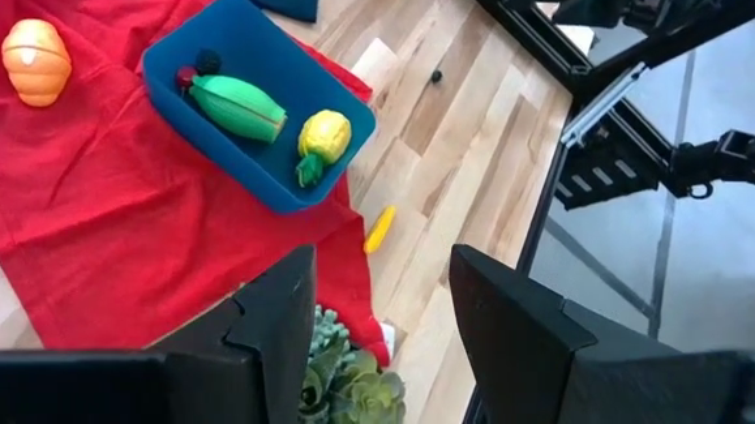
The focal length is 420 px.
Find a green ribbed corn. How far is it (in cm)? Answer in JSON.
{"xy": [235, 103], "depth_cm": 38.4}
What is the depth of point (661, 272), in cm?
224.7
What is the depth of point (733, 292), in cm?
252.3
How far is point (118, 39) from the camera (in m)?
0.390
